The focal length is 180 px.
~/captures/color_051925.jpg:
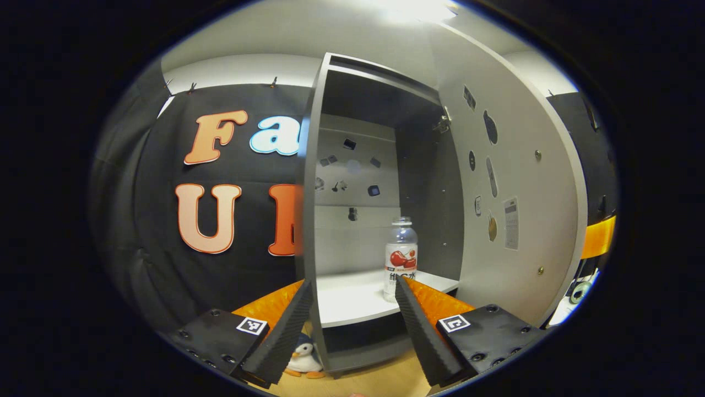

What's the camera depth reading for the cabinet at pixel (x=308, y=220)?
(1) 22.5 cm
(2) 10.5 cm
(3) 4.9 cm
(1)
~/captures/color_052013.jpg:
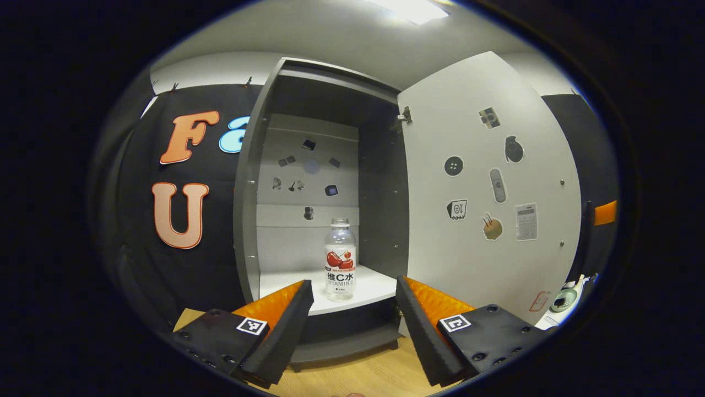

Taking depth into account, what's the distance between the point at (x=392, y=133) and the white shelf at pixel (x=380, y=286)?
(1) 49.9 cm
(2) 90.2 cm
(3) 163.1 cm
(1)
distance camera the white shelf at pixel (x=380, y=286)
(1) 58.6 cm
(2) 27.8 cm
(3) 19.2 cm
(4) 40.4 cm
(4)
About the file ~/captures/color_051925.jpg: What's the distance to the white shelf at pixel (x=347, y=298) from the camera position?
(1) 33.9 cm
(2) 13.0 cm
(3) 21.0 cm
(1)
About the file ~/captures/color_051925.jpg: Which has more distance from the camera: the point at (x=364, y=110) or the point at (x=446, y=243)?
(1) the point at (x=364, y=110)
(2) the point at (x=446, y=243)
(1)
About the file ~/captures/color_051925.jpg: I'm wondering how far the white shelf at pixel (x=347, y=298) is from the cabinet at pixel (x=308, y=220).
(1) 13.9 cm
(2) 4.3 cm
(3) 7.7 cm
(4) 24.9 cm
(4)
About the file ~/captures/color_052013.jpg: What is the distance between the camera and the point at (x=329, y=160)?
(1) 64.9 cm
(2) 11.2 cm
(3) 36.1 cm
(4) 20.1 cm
(1)
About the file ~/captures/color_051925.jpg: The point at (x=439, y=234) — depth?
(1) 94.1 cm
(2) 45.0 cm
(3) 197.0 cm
(2)
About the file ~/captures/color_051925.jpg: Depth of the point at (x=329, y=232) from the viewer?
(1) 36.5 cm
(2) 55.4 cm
(2)
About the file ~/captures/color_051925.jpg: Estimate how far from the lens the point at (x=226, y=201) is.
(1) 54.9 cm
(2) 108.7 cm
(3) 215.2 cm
(1)
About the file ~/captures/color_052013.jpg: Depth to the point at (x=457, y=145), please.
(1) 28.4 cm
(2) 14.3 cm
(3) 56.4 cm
(1)
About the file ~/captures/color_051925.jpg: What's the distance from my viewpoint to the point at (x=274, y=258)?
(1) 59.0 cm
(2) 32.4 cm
(1)
